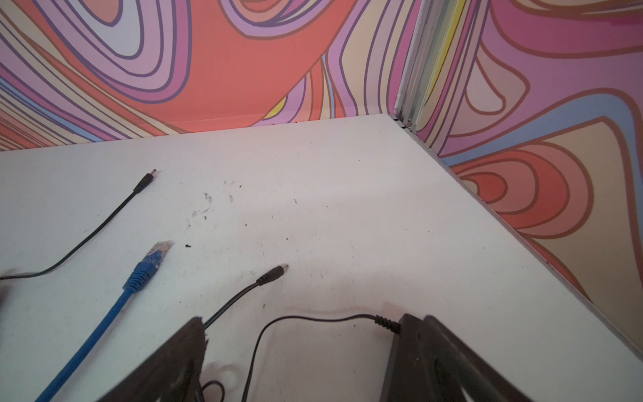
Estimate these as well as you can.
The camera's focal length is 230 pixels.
Point (352, 66) is how far from the blue plug located at (156, 257) in cm?
About 38.7 cm.
Camera distance of the barrel plug located at (275, 272) in cm?
About 18.2 cm.
Tell me the distance from the viewpoint to the blue plug located at (156, 257). I need it in cm.
About 19.7 cm.
How far off is point (362, 360) from whoever took this picture in cm?
About 15.0 cm.
What's the depth of point (108, 190) in this frame in cm?
About 26.9 cm.
How far away from the viewer does point (352, 66) sit in cm?
About 38.9 cm.
Distance of point (194, 267) relative to the barrel plug located at (275, 272) in cm?
About 7.5 cm.
Order point (330, 388) and point (194, 267) by distance to the camera: which is closest?
Point (330, 388).
